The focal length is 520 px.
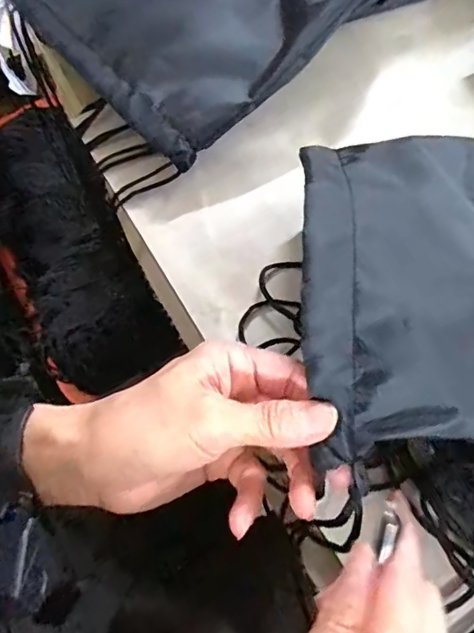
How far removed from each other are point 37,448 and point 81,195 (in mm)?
706

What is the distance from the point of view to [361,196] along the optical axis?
0.876 ft

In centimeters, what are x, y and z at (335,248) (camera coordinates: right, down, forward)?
(4.8, -3.4, 24.8)

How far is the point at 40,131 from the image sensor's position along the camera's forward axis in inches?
36.12

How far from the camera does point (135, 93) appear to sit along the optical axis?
42.0 centimetres

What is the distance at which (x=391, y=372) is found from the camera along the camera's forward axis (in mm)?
238

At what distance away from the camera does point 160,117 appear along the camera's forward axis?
410 mm

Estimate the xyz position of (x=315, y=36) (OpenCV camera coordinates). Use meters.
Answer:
(0.063, -0.227, 0.394)

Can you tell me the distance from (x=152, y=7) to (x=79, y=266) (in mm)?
485

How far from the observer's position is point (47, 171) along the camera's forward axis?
0.89m

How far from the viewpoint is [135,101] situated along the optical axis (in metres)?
0.42

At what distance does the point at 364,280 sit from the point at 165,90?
273 mm

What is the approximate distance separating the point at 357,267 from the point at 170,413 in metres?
0.11

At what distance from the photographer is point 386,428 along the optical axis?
229mm

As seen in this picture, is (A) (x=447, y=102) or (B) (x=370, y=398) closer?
(B) (x=370, y=398)

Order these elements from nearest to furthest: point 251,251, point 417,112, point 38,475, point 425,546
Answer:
point 38,475
point 425,546
point 251,251
point 417,112

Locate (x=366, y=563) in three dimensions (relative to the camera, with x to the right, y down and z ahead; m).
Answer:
(0.052, 0.096, 0.223)

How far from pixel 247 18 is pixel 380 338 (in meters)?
0.35

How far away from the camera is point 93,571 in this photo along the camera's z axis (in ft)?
1.53

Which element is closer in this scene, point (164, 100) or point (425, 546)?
point (425, 546)

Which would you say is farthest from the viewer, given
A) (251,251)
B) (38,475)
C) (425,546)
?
(251,251)

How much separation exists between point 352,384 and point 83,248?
2.323ft
